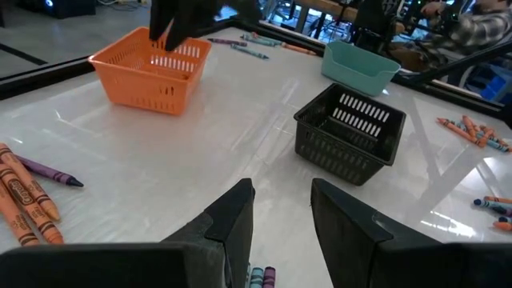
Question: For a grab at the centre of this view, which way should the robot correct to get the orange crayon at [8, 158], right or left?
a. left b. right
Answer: a.

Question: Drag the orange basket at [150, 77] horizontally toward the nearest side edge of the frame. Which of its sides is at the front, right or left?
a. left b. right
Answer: a.

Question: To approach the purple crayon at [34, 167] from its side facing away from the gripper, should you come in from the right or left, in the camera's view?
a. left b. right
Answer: a.

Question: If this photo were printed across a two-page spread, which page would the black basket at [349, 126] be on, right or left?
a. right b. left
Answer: a.

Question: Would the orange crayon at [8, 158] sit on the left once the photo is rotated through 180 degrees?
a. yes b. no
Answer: b.

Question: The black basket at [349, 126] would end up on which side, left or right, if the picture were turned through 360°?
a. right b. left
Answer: a.

